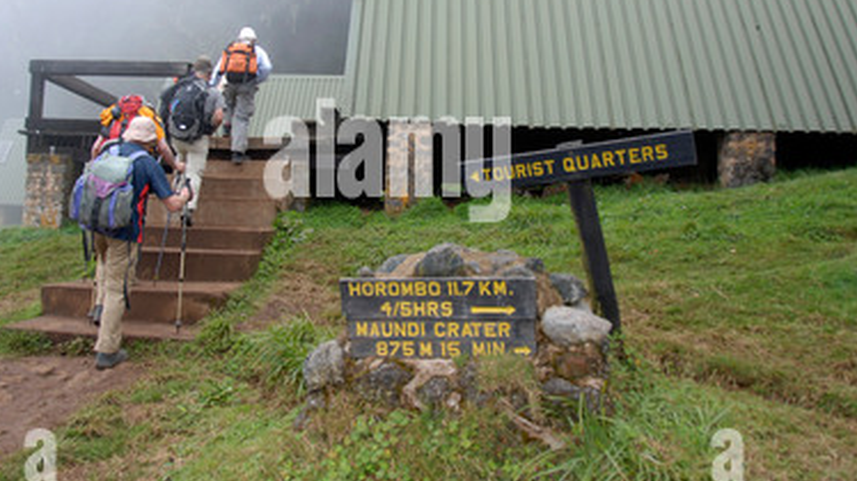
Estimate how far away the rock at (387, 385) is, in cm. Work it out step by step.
Endpoints: (358, 377), (412, 377)
Real size ~ 32.9 cm
Size in the image = 412 - 358 = 54 px
Focal length ~ 570 px
Depth = focal length * real size / size in the image = 570 * 32.9 / 54 = 347.3 cm
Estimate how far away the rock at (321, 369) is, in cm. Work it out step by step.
Endpoints: (323, 342), (323, 389)
Real size ~ 30.1 cm
Size in the image = 389 - 342 = 47 px
Depth = focal length * real size / size in the image = 570 * 30.1 / 47 = 365.0 cm
